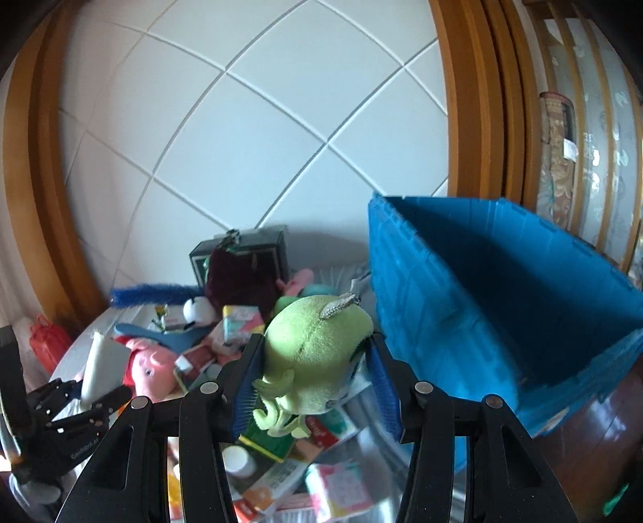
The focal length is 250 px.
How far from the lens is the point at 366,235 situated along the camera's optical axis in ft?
2.907

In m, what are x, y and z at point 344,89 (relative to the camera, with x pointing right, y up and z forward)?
(0.080, 0.584, 0.631)

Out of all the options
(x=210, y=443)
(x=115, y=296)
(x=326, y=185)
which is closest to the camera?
(x=210, y=443)

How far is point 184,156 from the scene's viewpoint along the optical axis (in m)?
0.592

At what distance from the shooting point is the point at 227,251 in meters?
0.541

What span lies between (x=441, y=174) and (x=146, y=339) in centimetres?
107.2

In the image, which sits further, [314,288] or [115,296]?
[314,288]

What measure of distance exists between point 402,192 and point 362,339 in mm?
861

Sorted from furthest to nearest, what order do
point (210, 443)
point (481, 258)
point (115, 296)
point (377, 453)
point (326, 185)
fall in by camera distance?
point (326, 185) → point (481, 258) → point (115, 296) → point (377, 453) → point (210, 443)

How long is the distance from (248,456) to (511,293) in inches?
24.24

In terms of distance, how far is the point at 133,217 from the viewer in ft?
1.991

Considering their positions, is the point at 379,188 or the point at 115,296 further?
the point at 379,188

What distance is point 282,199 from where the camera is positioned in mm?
743

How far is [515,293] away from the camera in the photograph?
43.9cm

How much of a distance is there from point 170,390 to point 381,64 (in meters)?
1.048

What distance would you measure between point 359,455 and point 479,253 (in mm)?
570

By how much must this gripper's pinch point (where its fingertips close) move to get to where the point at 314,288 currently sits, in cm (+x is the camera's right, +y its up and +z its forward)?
(-1.5, -0.3, 45.8)

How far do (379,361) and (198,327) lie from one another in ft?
1.430

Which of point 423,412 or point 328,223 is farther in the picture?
point 328,223

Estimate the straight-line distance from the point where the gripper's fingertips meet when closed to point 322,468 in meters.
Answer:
0.238

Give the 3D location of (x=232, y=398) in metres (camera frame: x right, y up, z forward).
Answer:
(-0.028, -0.041, 0.069)

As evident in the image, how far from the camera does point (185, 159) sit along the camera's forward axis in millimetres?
597

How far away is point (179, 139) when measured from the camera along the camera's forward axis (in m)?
0.564

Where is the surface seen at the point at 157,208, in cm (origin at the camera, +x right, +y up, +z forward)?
(-50.1, 19.5, 62.7)

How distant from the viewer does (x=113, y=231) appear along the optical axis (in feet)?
1.951

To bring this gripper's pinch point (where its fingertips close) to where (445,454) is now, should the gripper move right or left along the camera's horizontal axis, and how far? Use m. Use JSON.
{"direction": "right", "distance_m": 0.031}

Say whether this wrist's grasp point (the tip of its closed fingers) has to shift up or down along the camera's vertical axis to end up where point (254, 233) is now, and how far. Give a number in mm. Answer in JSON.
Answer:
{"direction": "up", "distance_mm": 154}
